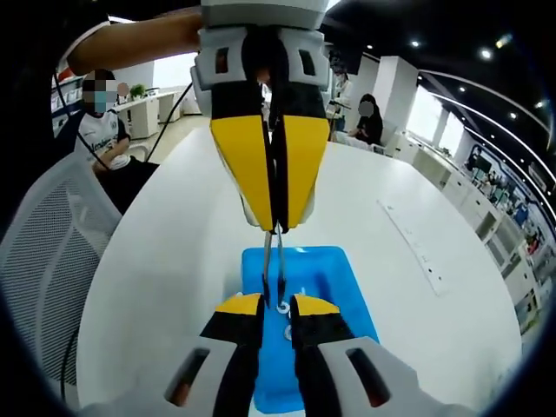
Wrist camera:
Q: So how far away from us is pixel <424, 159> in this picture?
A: Approximately 217.4cm.
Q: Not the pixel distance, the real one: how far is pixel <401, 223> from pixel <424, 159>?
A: It comes to 283.1cm.
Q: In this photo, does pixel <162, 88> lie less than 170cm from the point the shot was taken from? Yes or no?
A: no
